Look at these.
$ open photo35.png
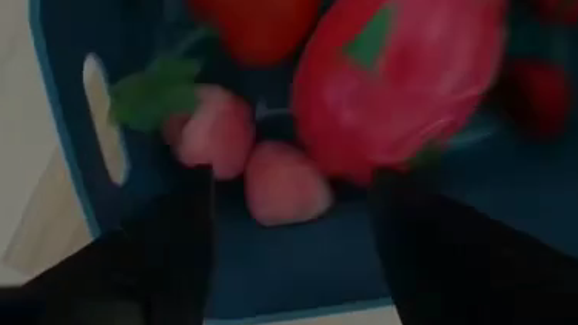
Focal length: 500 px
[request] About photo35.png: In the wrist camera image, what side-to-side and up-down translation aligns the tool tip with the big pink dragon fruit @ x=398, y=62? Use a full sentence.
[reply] The sideways and vertical offset from the gripper's axis to the big pink dragon fruit @ x=398, y=62 is 2.5 cm right and 2.5 cm up.
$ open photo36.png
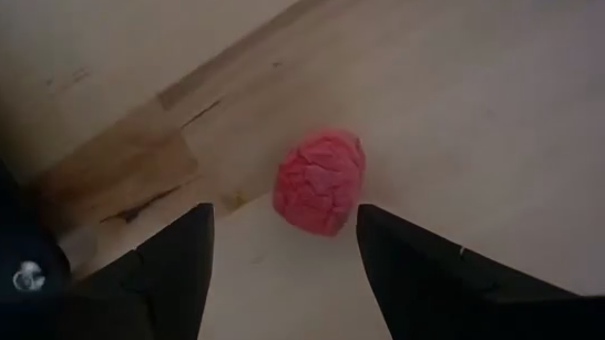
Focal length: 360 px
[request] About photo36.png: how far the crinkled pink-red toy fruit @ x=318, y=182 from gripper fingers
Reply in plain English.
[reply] Distance from the fingertips to the crinkled pink-red toy fruit @ x=318, y=182: 1.6 cm.
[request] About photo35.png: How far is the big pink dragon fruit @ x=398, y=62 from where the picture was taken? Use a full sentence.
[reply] Relative to the camera, the big pink dragon fruit @ x=398, y=62 sits at a depth of 11.6 cm.
